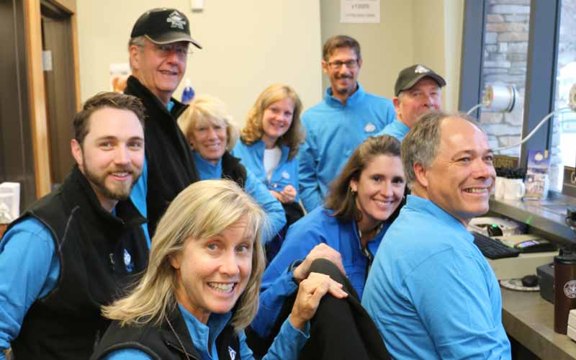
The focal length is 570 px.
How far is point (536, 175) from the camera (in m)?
3.035
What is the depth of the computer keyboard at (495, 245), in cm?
240.2
